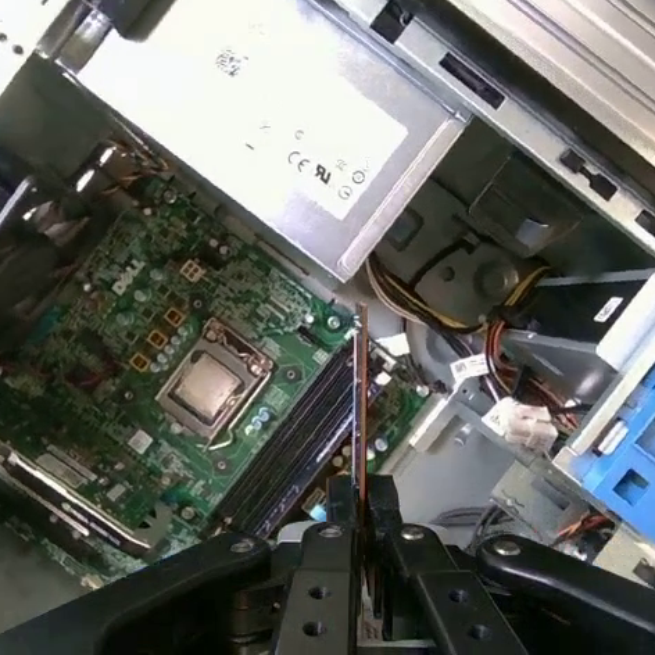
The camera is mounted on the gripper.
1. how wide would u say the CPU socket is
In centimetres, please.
5 cm
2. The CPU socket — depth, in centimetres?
35 cm
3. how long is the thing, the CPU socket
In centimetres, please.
7 cm
